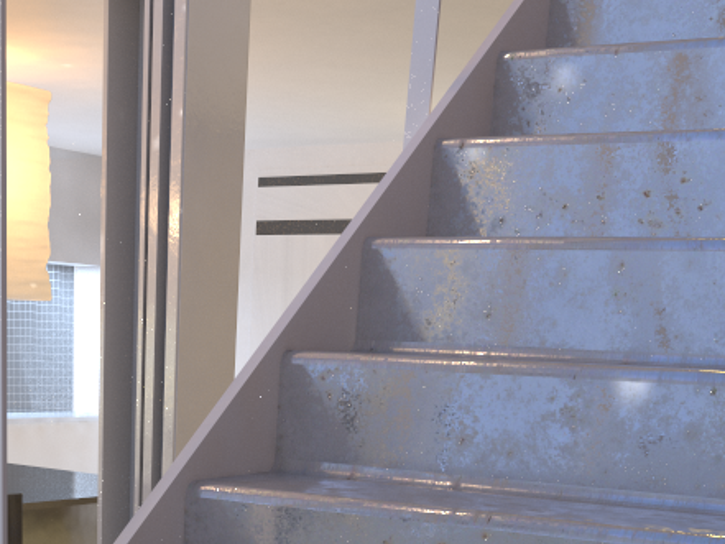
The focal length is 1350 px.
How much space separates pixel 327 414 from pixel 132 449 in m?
1.32

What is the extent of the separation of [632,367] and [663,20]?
59 centimetres

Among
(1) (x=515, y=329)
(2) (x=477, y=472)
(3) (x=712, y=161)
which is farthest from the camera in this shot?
(3) (x=712, y=161)

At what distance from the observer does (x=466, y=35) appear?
284cm

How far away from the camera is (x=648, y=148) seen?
3.93 feet

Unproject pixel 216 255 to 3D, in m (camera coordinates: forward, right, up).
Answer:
(2.24, -0.22, 0.02)

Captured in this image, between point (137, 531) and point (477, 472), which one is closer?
point (137, 531)

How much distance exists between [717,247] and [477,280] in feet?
0.57

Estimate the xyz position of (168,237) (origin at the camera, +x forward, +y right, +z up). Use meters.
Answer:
(2.18, -0.29, 0.05)

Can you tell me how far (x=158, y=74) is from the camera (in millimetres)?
2202

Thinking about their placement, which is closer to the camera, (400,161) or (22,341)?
(400,161)

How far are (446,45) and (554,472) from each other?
2050mm

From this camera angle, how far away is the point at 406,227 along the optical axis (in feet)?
4.06

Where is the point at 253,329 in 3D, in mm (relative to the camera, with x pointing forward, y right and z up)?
(4464, -334, -169)

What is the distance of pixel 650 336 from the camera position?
1.06 metres

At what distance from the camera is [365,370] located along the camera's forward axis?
101 centimetres

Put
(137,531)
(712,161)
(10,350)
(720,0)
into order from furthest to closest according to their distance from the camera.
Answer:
(10,350), (720,0), (712,161), (137,531)

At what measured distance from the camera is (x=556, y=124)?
4.48ft

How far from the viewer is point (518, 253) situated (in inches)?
43.5

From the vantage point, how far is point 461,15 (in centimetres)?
268

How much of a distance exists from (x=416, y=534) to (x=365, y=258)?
348mm

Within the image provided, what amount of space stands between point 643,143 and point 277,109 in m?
2.60

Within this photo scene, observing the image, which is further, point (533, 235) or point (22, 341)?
point (22, 341)
